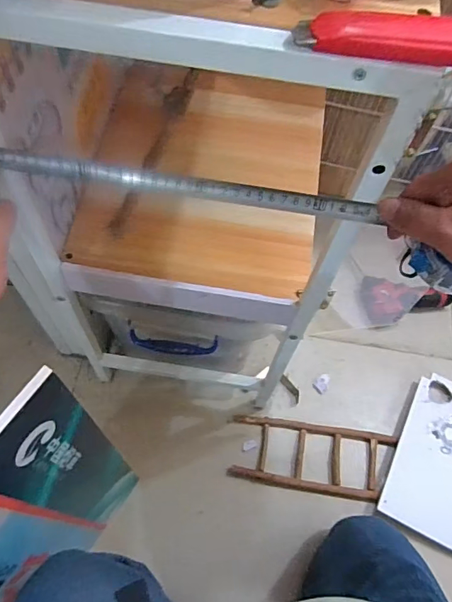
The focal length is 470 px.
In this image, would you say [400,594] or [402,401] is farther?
[402,401]

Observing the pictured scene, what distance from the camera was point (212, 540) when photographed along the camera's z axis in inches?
31.50

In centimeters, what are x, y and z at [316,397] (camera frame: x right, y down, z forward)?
(18.7, 20.2, 95.8)

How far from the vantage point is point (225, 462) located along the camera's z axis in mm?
867

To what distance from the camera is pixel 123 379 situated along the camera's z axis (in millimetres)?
945

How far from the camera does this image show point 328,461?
2.928 ft

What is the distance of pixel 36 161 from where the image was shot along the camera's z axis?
0.40m

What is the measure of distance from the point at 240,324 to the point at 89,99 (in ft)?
1.27

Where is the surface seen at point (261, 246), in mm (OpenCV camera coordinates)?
(49, -75, 668)

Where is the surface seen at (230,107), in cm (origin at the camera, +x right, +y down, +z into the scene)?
(0.6, -30.9, 77.9)

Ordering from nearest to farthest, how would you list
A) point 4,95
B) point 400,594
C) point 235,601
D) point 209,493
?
point 4,95 → point 400,594 → point 235,601 → point 209,493

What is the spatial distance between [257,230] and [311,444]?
0.46m

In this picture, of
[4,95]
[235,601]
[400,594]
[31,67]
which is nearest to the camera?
[4,95]

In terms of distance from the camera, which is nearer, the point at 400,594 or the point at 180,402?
the point at 400,594

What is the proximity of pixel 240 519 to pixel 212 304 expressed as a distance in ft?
1.49

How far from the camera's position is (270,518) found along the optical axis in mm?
824

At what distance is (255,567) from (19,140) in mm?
743

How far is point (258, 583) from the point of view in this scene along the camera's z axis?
2.520 feet

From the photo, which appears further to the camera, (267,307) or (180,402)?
(180,402)

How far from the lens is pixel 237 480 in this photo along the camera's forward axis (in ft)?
2.80

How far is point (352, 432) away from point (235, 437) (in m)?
0.23

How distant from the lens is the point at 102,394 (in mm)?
924
